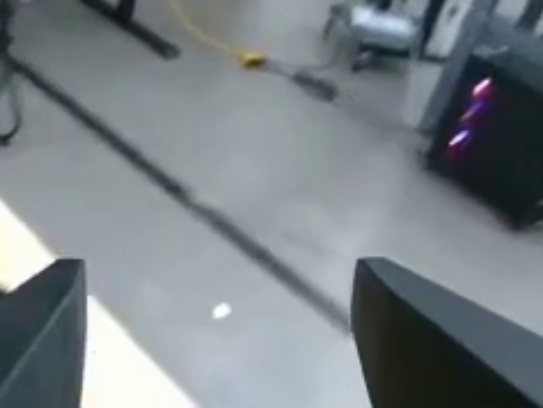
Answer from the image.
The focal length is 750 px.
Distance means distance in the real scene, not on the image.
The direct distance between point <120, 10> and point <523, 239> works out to 6 feet.
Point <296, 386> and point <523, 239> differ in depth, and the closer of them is point <296, 386>.
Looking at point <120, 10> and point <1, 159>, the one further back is point <120, 10>.
